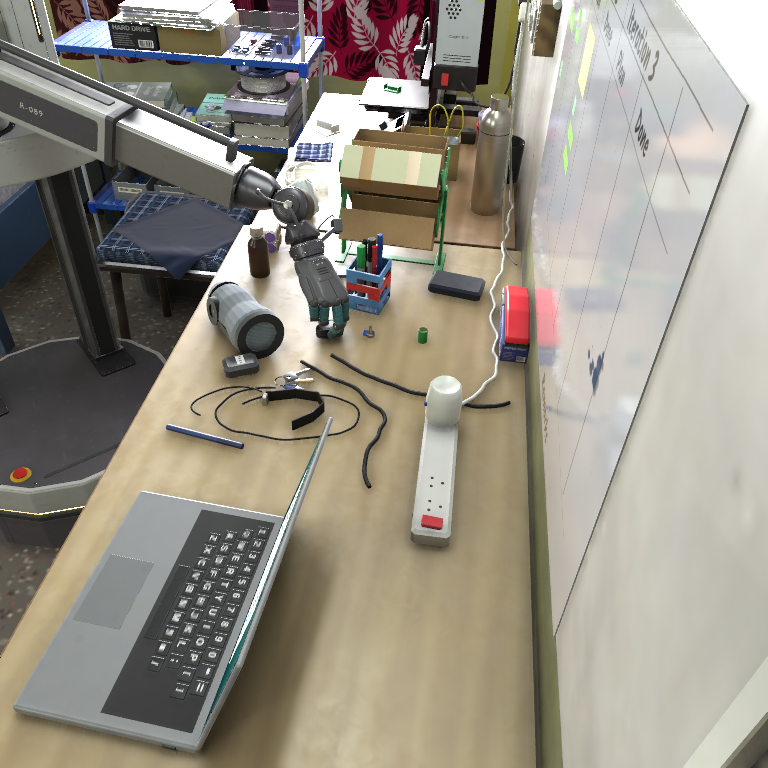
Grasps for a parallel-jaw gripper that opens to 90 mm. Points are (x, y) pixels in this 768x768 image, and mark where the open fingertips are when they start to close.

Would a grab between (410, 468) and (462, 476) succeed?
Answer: Yes

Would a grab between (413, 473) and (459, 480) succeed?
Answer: Yes

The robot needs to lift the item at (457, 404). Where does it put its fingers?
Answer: [[411, 472], [460, 478]]

